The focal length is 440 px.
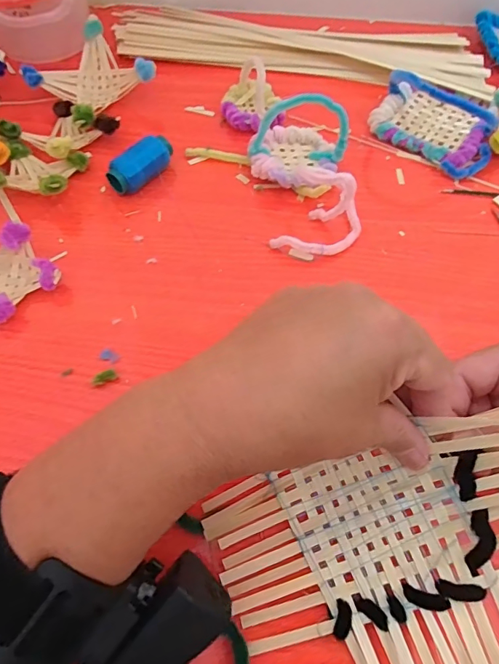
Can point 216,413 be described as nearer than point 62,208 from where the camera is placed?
Yes

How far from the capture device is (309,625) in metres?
0.213

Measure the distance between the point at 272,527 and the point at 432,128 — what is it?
354mm

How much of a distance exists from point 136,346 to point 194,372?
0.124 meters

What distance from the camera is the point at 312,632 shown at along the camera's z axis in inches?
8.27

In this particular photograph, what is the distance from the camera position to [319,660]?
0.210 m

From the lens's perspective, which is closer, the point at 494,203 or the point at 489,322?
the point at 489,322

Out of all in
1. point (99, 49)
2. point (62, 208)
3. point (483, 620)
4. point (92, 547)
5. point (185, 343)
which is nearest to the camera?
point (92, 547)

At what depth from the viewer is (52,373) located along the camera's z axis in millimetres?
273

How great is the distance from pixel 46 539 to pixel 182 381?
0.069 m

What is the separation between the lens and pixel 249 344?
172 mm

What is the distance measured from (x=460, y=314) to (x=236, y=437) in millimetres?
217

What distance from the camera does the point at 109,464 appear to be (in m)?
0.154

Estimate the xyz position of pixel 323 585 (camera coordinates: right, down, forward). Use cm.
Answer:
(3.7, 12.7, 21.9)

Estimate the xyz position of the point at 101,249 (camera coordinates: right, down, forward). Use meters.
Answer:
(-0.108, -0.060, 0.319)

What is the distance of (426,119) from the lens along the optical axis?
389mm

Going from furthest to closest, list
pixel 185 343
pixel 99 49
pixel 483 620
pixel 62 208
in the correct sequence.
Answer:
pixel 99 49 > pixel 62 208 > pixel 185 343 > pixel 483 620

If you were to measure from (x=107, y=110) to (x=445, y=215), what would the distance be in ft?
0.974

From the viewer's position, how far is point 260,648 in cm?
21.1

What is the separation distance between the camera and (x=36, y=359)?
10.91 inches

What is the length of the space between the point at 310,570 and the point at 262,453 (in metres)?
0.105

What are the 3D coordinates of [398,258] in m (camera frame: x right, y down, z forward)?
(0.110, -0.054, 0.323)

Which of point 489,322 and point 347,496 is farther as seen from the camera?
point 489,322
